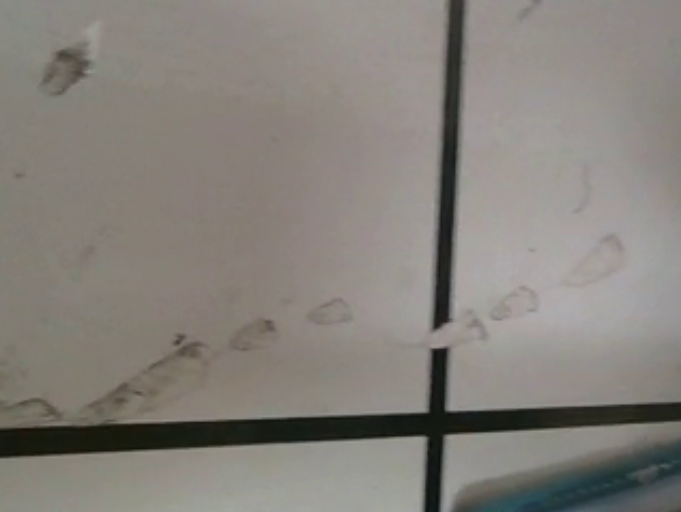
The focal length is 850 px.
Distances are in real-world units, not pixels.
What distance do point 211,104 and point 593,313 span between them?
8.2cm

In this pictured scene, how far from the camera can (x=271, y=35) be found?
13.4 cm

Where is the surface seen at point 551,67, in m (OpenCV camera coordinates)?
(0.039, -0.035, 0.156)

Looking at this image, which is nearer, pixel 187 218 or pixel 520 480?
pixel 187 218

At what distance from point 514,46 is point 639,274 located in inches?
2.04

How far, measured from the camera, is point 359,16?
0.140 metres

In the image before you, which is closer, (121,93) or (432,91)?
(121,93)

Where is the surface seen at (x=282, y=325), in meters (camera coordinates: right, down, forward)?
(-0.009, 0.011, 0.134)

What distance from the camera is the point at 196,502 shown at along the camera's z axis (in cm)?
12.9

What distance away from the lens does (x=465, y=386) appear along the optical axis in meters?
0.148

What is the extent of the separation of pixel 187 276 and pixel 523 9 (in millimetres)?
78

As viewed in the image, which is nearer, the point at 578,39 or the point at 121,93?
the point at 121,93

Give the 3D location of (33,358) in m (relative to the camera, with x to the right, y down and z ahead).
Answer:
(-0.042, 0.014, 0.120)

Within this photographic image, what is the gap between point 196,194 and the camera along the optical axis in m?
0.129

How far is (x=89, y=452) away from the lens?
123 millimetres

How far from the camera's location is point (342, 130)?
0.455 ft

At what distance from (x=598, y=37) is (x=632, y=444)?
0.263 ft

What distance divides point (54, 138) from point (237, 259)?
0.101 ft

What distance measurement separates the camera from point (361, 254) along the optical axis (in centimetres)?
14.0

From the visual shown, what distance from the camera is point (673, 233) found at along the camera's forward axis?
0.169 metres
